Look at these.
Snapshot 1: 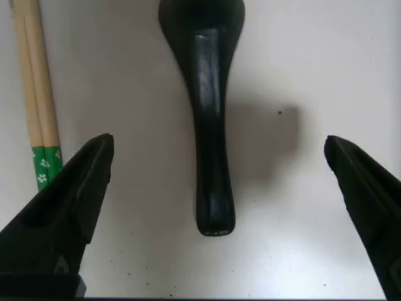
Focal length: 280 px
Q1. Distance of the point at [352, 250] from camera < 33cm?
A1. yes

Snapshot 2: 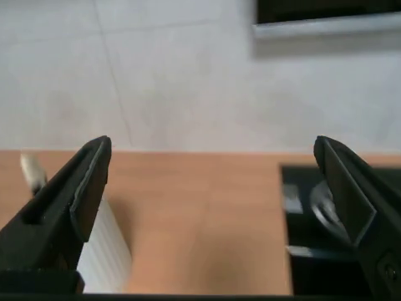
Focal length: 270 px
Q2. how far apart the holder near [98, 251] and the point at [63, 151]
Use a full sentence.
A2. From the holder near [98, 251] to the point at [63, 151] it is 66.9cm.

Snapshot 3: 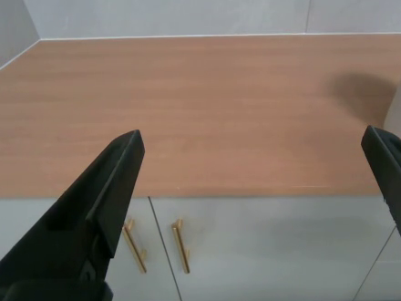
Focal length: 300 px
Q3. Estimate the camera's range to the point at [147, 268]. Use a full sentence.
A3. The estimated depth of the point at [147, 268] from the camera is 59.6cm.

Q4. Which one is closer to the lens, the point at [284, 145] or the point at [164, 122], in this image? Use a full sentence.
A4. Looking at the point at [284, 145] and the point at [164, 122], the camera sits closer to the point at [284, 145].

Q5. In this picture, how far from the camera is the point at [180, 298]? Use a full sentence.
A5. Along the camera's viewing axis, the point at [180, 298] is 70.3cm out.

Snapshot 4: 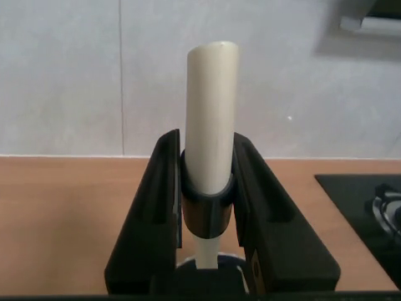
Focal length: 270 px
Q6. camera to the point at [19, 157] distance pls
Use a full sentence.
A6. In this image, the depth of the point at [19, 157] is roughly 60.1cm.

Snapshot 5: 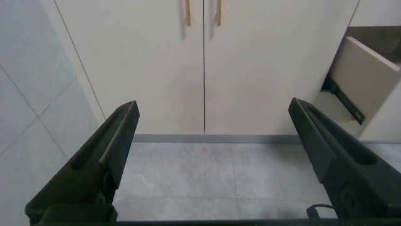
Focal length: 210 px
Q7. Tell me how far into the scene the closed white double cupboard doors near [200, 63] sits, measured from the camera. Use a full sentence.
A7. The range from the camera to the closed white double cupboard doors near [200, 63] is 66.1cm.

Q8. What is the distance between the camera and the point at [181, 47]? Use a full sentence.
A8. The camera's distance to the point at [181, 47] comes out to 62.7cm.

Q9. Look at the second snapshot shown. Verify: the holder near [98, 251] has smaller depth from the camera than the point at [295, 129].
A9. yes

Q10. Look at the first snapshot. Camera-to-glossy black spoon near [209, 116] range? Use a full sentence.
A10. Looking through the camera, the glossy black spoon near [209, 116] is about 15.2cm away.

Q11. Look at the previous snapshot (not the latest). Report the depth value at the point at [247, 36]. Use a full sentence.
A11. In camera coordinates, the point at [247, 36] has a depth of 59.2cm.

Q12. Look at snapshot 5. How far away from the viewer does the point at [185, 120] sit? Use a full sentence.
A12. Along the camera's viewing axis, the point at [185, 120] is 83.5cm out.

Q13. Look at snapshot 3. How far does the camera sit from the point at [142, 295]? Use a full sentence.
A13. From the look of it, the point at [142, 295] is 70.1cm from the camera.

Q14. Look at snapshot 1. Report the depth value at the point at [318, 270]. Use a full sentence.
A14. The distance from the camera to the point at [318, 270] is 17.1cm.

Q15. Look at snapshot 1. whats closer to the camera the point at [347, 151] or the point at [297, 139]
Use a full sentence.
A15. For the point at [347, 151] versus the point at [297, 139], closer to the camera is the point at [347, 151].

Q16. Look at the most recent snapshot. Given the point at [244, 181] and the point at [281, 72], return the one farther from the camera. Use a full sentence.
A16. From the camera's viewpoint, the farther of the point at [244, 181] and the point at [281, 72] is the point at [244, 181].

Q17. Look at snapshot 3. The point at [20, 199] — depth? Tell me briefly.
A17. The point at [20, 199] sits 43.0cm from the camera.

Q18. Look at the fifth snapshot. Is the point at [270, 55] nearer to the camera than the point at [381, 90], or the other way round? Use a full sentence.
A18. Of the point at [381, 90] and the point at [270, 55], the shallower in depth is the point at [381, 90].

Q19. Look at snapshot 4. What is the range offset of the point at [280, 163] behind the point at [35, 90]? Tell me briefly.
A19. Depth-wise, the point at [280, 163] exceeds the point at [35, 90] by 22.2cm.

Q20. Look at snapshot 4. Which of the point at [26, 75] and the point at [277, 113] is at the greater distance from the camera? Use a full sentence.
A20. Depth comparison of the point at [26, 75] and the point at [277, 113]: the farther is the point at [277, 113].

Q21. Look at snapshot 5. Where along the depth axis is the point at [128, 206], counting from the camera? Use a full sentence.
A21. The point at [128, 206] has a depth from the camera of 76.2cm.

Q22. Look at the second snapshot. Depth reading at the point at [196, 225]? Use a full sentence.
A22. Looking through the camera, the point at [196, 225] is about 63.4cm away.

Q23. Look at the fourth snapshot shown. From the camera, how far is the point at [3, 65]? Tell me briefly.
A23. The depth of the point at [3, 65] is 52.3cm.

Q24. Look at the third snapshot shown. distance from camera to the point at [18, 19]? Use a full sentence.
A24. The range from the camera to the point at [18, 19] is 82.8cm.

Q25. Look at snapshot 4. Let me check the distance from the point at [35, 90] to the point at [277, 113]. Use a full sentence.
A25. Between the point at [35, 90] and the point at [277, 113], the distance is 58.9cm.

